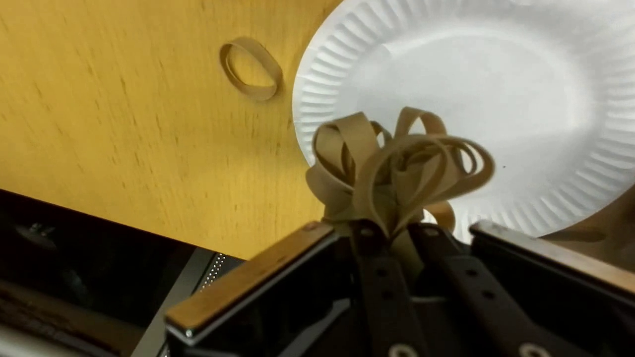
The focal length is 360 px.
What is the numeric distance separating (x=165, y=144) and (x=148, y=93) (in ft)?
0.19

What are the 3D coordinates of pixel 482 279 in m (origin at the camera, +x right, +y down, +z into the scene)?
(0.043, 0.026, 0.095)

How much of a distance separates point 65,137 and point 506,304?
0.46 m

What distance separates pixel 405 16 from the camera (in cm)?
20.9

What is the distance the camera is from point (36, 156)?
448 millimetres

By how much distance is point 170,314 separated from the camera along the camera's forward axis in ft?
0.29

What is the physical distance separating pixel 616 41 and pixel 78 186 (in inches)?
21.57

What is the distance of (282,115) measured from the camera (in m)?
0.29

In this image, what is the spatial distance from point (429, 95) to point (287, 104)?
0.11 metres

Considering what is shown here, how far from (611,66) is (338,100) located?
6.20 inches

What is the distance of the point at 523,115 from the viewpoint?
0.765ft

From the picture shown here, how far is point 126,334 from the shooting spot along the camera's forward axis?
94.6 cm

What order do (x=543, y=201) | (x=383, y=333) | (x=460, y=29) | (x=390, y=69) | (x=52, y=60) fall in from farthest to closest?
(x=52, y=60) > (x=543, y=201) > (x=390, y=69) > (x=460, y=29) > (x=383, y=333)

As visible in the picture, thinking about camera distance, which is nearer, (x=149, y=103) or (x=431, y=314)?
(x=431, y=314)

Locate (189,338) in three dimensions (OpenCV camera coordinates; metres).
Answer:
(-0.028, 0.035, 0.079)

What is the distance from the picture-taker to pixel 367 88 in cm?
25.0

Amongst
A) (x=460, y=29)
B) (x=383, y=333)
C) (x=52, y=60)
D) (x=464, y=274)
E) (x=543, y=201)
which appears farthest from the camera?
(x=52, y=60)

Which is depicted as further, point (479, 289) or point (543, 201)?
point (543, 201)

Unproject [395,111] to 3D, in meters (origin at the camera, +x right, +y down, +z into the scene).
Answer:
(0.054, -0.048, 0.257)

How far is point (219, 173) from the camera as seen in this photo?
37.0 cm

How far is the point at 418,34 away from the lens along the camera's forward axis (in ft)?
0.71

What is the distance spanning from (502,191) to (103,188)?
0.45 metres

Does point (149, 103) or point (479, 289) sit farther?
point (149, 103)
